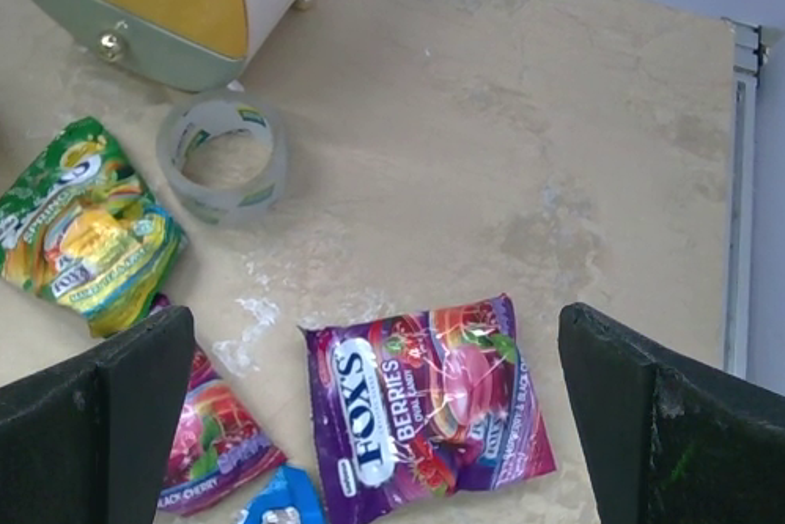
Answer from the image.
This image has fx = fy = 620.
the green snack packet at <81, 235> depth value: 41.1 cm
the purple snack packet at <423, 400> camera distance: 39.7 cm
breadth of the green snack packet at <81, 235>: 10.8 cm
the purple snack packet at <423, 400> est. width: 14.5 cm
